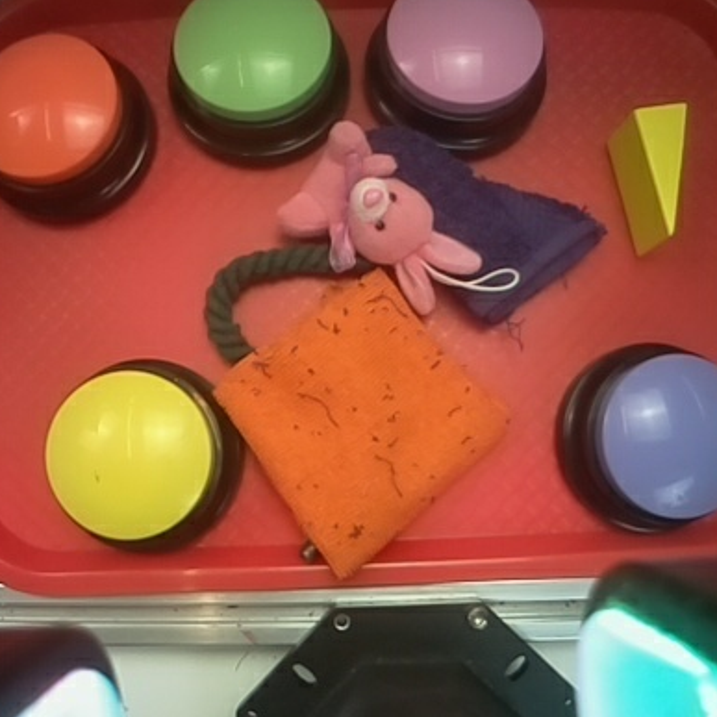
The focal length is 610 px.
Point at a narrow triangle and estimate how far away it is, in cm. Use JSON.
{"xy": [658, 167], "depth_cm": 26.5}
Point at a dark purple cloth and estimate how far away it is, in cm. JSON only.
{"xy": [508, 232], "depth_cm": 27.2}
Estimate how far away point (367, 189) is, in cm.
25.4
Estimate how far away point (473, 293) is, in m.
0.27
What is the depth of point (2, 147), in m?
0.26
